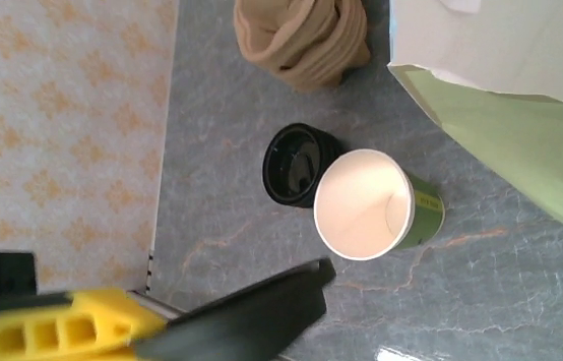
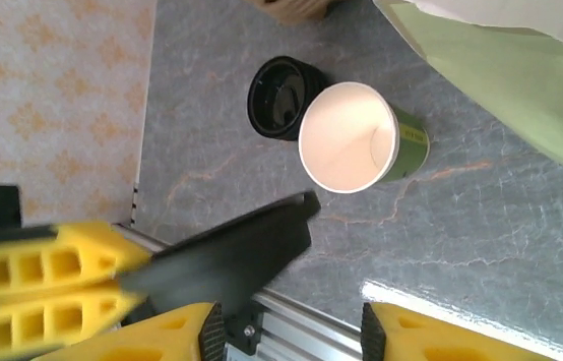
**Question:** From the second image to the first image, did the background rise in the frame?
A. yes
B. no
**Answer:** B

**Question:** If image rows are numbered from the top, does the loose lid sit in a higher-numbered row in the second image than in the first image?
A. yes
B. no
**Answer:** B

